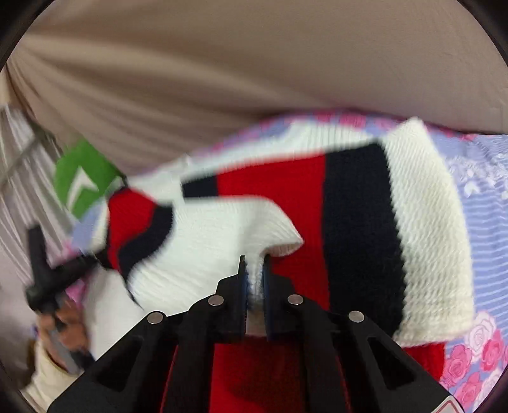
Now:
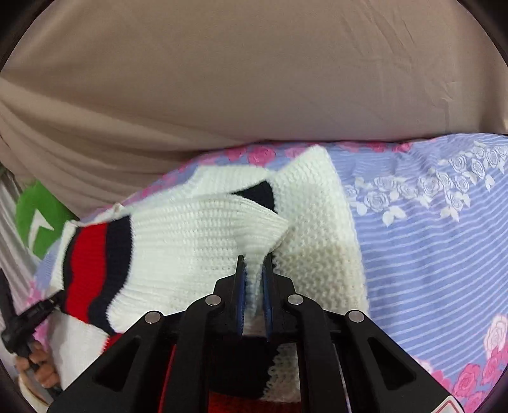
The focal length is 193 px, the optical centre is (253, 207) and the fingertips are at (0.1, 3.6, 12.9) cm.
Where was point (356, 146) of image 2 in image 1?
[433, 128]
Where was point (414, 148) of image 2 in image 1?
[477, 140]
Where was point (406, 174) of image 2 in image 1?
[475, 158]
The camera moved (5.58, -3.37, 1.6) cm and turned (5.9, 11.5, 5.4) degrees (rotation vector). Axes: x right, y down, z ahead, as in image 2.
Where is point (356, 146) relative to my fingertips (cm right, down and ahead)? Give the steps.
Match in image 1: (433, 128)
Lens distortion: too large to triangulate
Estimated depth ≈ 23.2 cm
Right of the camera ≈ 14.3 cm
Down from the camera ≈ -8.5 cm
Offset = (right, down, depth) - fingertips = (14.3, -8.5, 23.2) - (0.1, 3.6, 12.9) = (14.2, -12.1, 10.3) cm
Between the fingers? no
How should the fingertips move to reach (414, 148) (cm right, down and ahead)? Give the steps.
Match in image 1: (477, 140)
Lens distortion: too large to triangulate
Estimated depth ≈ 18.4 cm
Right of the camera ≈ 21.7 cm
Down from the camera ≈ -7.9 cm
Offset = (right, down, depth) - fingertips = (21.7, -7.9, 18.4) - (0.1, 3.6, 12.9) = (21.6, -11.5, 5.5) cm
Between the fingers? no
